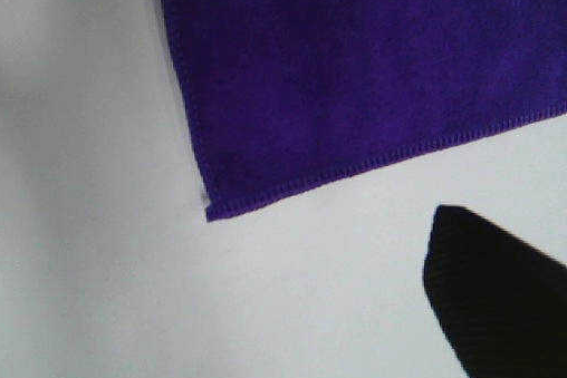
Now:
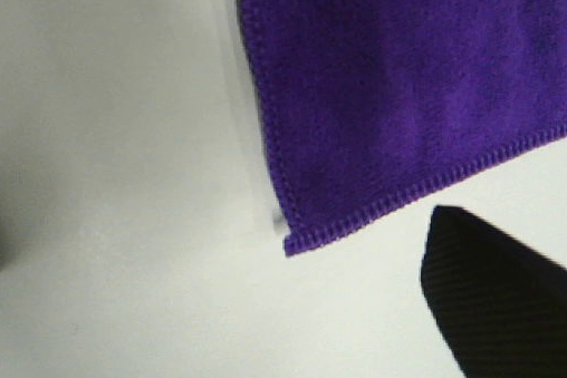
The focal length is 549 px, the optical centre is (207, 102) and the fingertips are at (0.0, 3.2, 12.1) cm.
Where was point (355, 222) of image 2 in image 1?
[262, 200]
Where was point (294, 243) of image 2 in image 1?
[212, 212]
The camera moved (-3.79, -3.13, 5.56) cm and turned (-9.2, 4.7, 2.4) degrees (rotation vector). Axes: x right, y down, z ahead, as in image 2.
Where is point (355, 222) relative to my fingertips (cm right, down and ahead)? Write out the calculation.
In image 1: (262, 200)
Lens distortion: small
Without the rotation = (262, 200) rotated by (9.2, -4.7, -2.4) degrees = (218, 109)
Shift in x = 218 - 355 = -137 px
Pixels from centre = 218 - 207 = 11 px
Depth = (focal length · move right - pixels from centre · move ahead) / shift = (549 · (-3.79) - 11 · 5.56) / (-137) = (-2080.71 - 61.16) / (-137) = -2141.87 / (-137) = 15.6 cm
Right of the camera = (x - centre x) · depth / focal length = (355 - 207) · 15.6 / 549 = 4.2 cm
Down from the camera = (y - centre y) · depth / focal length = (222 - 102) · 15.6 / 549 = 3.4 cm
Offset = (right, down, depth) - fingertips = (4.2, 3.4, 15.6) - (0.0, 3.2, 12.1) = (4.2, 0.2, 3.5) cm
Is that point where the fingertips would close? no
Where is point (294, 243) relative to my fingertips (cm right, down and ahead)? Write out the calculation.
In image 1: (212, 212)
Lens distortion: small
Without the rotation = (212, 212) rotated by (9.2, -4.7, -2.4) degrees = (170, 123)
Shift in x = 170 - 294 = -124 px
Pixels from centre = 170 - 207 = -37 px
Depth = (focal length · move right - pixels from centre · move ahead) / shift = (549 · (-3.79) - (-37) · 5.56) / (-124) = (-2080.71 - (-205.72)) / (-124) = -1874.99 / (-124) = 15.1 cm
Right of the camera = (x - centre x) · depth / focal length = (294 - 207) · 15.1 / 549 = 2.4 cm
Down from the camera = (y - centre y) · depth / focal length = (243 - 102) · 15.1 / 549 = 3.9 cm
Offset = (right, down, depth) - fingertips = (2.4, 3.9, 15.1) - (0.0, 3.2, 12.1) = (2.4, 0.7, 3.0) cm
Is that point where the fingertips would close? no
